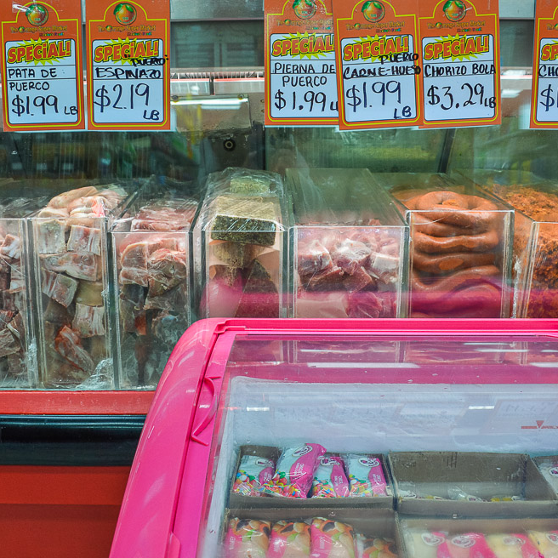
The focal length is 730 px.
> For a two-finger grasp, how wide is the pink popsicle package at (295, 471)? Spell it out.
Seven centimetres.
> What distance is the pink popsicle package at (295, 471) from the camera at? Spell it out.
One hundred twenty centimetres.
